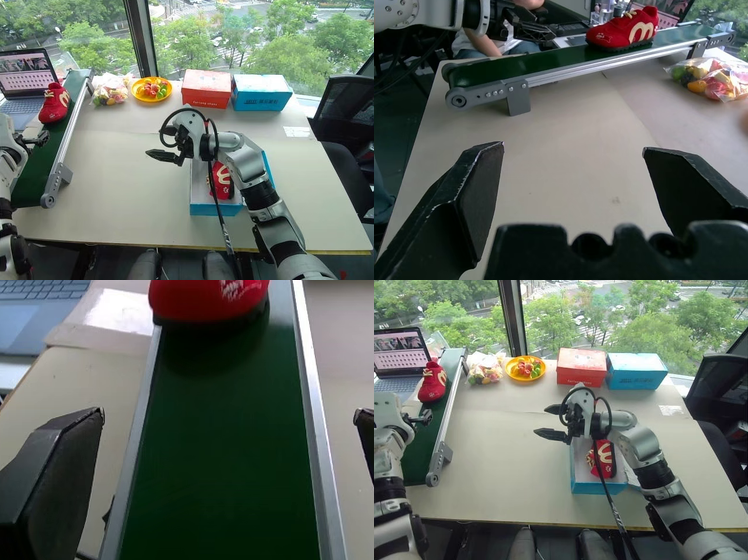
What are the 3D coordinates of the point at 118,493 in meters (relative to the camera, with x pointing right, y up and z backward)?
(-0.026, -0.029, -0.148)

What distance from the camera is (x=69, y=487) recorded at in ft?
0.258

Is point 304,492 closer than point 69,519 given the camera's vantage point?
No

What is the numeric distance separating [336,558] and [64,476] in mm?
88

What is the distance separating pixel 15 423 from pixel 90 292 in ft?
0.570

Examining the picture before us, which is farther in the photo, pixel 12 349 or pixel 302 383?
pixel 12 349

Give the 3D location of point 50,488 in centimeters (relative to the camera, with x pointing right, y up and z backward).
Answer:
(-2.5, -1.2, -6.9)

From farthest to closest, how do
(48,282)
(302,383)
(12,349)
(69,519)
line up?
(48,282)
(12,349)
(302,383)
(69,519)

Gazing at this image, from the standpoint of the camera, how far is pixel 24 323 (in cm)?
50.2

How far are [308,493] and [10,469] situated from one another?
0.097 metres

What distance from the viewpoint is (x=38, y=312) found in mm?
512

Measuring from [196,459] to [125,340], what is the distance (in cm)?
21.2

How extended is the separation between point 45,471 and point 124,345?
0.886ft

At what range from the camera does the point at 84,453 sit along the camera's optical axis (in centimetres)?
8.9

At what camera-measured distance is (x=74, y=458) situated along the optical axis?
82 mm

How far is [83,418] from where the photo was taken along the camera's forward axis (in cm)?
9.0

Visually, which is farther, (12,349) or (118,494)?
(12,349)

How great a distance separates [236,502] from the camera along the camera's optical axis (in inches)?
5.18

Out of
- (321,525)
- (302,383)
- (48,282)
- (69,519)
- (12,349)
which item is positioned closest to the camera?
(69,519)

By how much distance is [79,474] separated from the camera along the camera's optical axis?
8.5 cm

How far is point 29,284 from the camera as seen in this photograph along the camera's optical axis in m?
0.572

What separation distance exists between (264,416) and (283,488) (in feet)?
0.109

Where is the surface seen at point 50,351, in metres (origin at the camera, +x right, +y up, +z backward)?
(-0.123, 0.063, -0.340)
